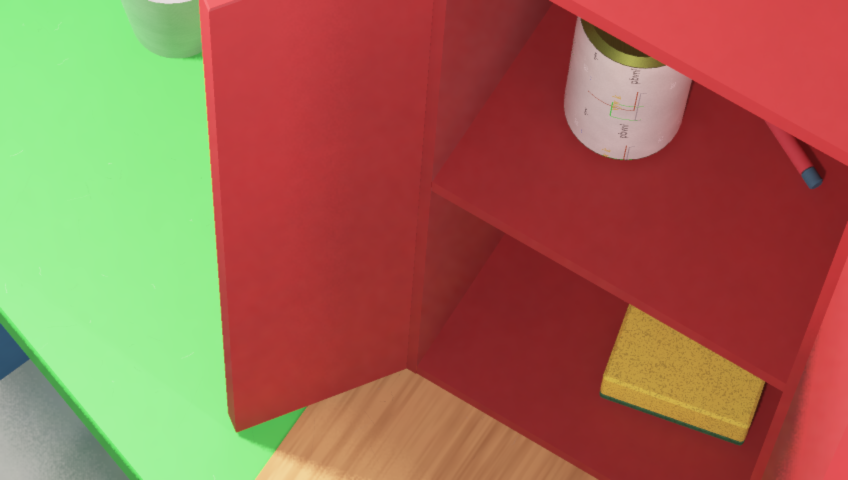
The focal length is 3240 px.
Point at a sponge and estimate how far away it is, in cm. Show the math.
Position in the image: (679, 380)
Edges: (613, 350), (757, 402)
Size in the image = sqrt((757 - 613)**2 + (402 - 350)**2) = 153 px
Actual size ~ 9.4 cm
Depth = focal length * actual size / size in the image = 3240 * 9.4 / 153 = 199.1 cm
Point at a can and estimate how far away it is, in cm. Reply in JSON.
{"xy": [621, 96], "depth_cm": 170.3}
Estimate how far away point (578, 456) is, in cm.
200.7
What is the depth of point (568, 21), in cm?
181.1
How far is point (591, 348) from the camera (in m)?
2.036
